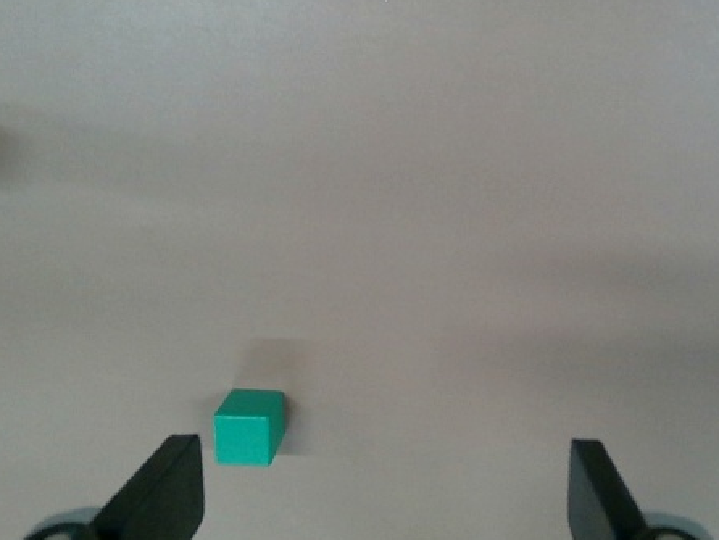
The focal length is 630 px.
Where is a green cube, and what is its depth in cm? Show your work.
Position in the image: (249, 421)
Opposite edges: (249, 390), (249, 465)
Span in pixels = 465 - 390 = 75 px
True span ≈ 6.5 cm
Distance = focal length × true span / span in pixels = 630 × 6.5 / 75 = 54.6 cm
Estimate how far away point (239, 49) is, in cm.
52.2
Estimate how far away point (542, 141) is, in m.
0.537
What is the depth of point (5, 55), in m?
0.524
